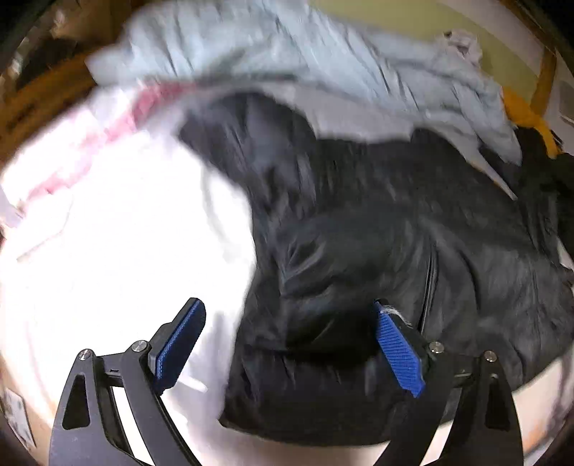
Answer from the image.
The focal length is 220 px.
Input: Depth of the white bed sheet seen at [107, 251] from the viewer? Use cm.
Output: Around 15.6 cm
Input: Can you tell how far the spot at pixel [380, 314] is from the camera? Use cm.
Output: Around 9.9 cm
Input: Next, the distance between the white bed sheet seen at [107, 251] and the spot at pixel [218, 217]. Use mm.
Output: Around 116 mm
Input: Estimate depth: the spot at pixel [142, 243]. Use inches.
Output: Around 6.5 in
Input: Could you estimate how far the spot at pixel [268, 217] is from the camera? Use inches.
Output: Around 6.9 in
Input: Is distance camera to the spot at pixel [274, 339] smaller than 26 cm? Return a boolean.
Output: True
